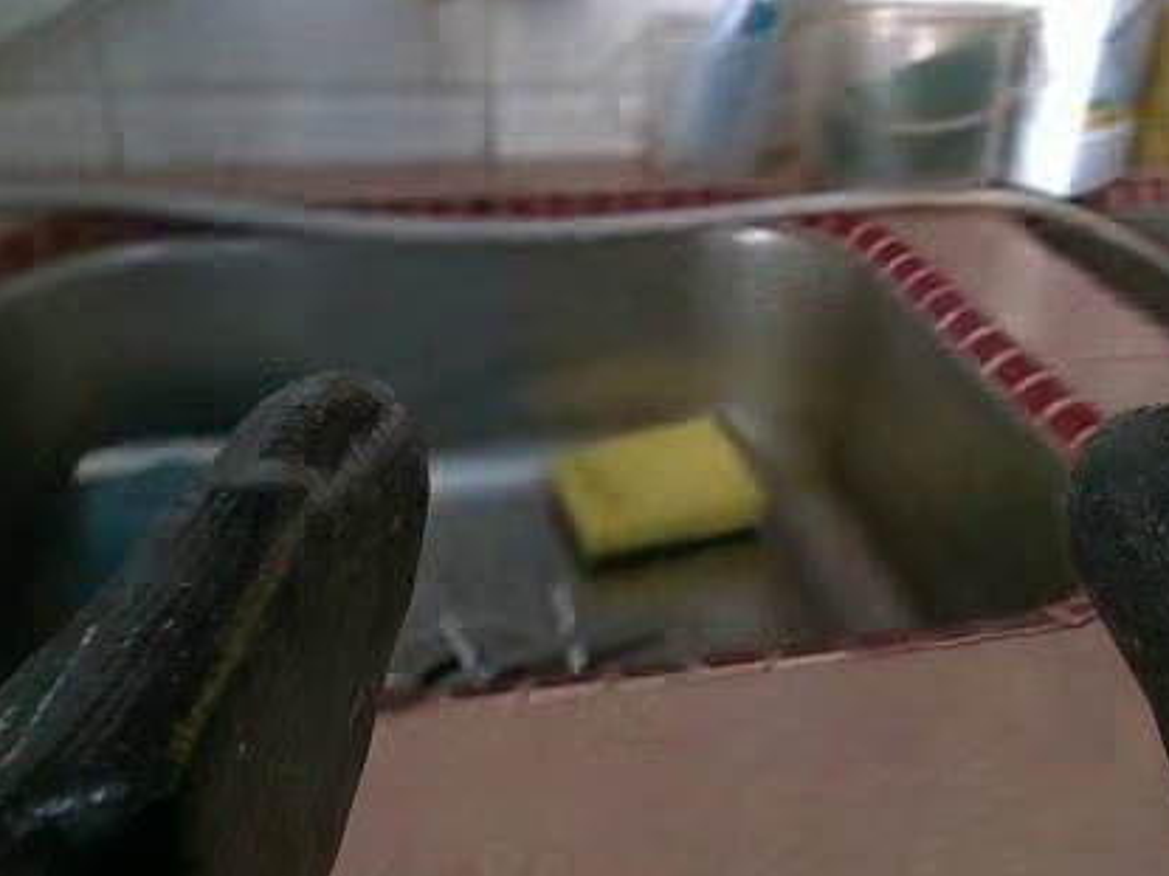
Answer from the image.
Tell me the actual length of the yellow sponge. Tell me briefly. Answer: It comes to about 3.8in.
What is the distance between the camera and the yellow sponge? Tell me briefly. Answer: I'd say 22.6in.
